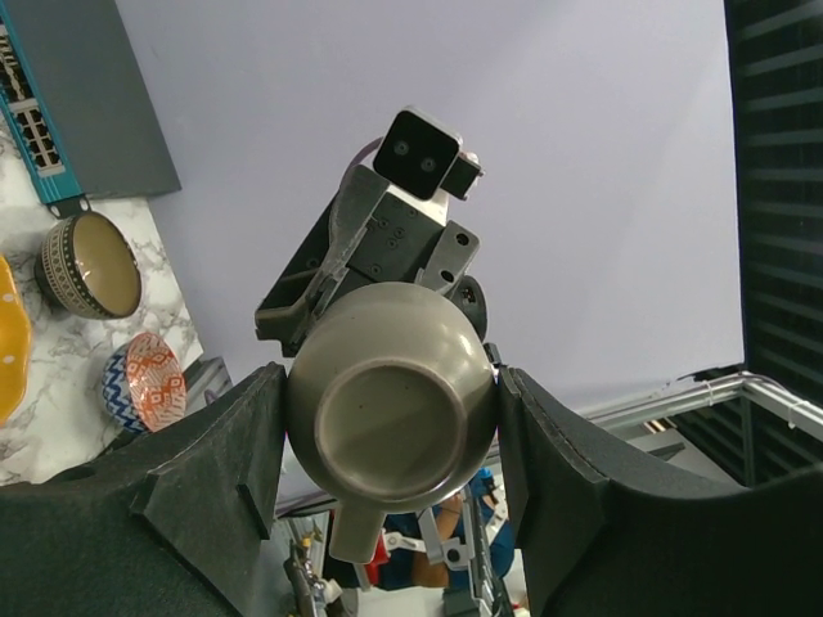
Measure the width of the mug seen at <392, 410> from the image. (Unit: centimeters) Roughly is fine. ~6 centimeters.
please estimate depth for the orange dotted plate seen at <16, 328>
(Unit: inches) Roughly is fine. ~14 inches.
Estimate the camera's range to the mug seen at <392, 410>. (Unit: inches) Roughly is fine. ~5 inches.
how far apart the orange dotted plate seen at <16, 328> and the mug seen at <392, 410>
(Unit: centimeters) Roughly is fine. ~37 centimeters.
